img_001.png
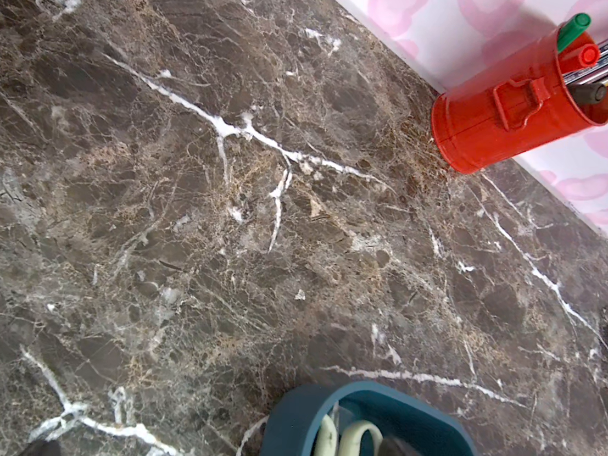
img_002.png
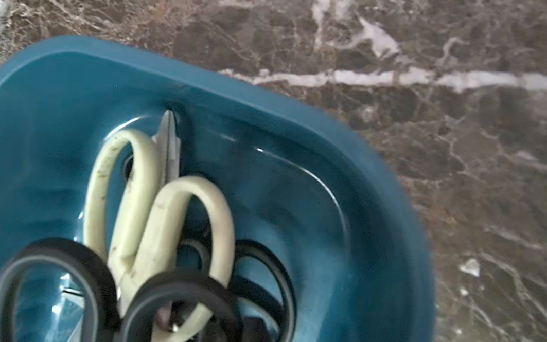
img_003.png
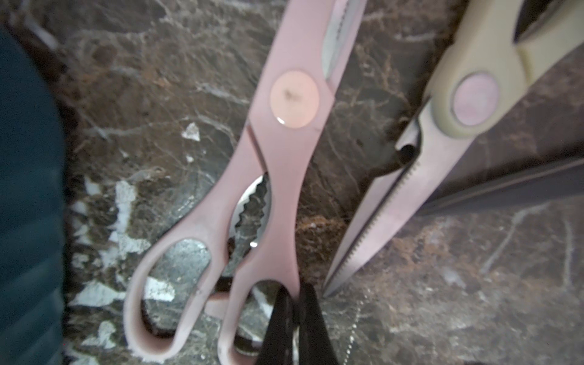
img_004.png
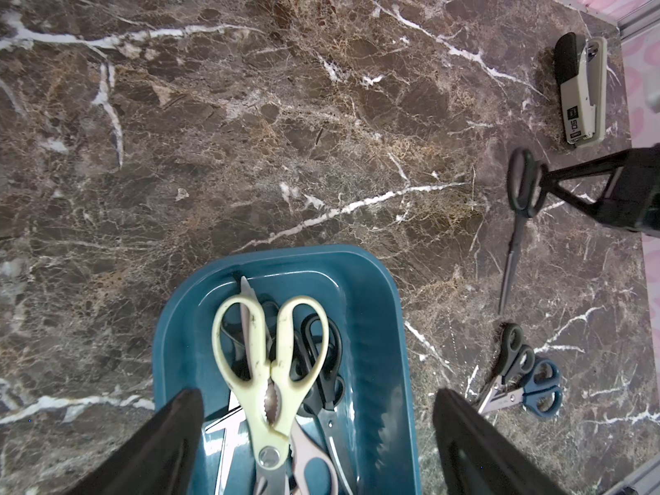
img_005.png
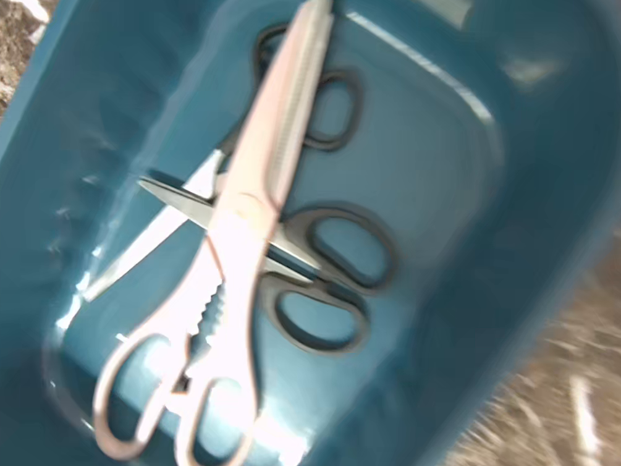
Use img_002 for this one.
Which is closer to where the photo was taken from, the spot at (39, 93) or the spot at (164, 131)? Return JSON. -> {"result": "spot at (39, 93)"}
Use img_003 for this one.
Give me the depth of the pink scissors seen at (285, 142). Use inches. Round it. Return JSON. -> {"result_in": 3}
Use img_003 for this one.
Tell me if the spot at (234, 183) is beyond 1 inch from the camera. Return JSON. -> {"result": true}
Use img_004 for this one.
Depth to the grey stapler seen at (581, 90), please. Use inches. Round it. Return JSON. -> {"result_in": 16}
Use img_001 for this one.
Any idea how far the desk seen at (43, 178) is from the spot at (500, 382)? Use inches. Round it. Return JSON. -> {"result_in": 19}
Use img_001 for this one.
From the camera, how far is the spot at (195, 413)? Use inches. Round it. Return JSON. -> {"result_in": 9}
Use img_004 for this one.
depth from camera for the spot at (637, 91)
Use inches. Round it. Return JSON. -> {"result_in": 23}
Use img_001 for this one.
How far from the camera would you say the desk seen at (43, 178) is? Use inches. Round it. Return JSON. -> {"result_in": 8}
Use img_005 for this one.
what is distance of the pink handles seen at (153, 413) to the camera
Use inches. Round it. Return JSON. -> {"result_in": 7}
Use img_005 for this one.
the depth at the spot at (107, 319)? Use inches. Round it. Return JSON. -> {"result_in": 7}
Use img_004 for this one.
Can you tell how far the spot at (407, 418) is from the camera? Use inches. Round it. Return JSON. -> {"result_in": 8}
